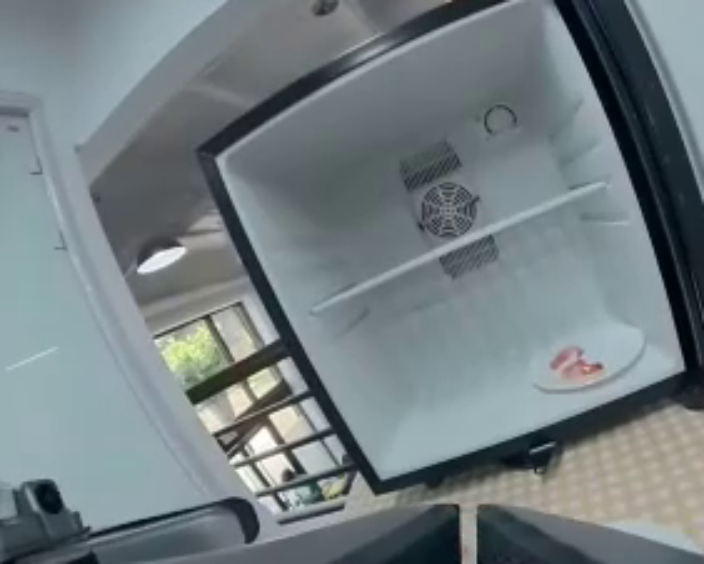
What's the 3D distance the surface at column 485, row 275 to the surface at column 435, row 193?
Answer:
Somewhere around 146 mm.
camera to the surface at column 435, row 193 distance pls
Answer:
It's 550 mm away.
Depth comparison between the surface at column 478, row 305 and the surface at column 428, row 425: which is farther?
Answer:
The surface at column 478, row 305 is the more distant one.
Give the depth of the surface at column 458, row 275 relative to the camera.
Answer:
Roughly 566 mm.
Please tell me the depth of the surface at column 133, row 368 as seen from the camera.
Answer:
The depth is 1506 mm.
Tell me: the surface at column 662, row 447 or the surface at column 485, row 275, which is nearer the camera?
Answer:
It looks like the surface at column 662, row 447 is nearer.
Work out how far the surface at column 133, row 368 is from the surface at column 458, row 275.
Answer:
About 1458 mm, straight-line.
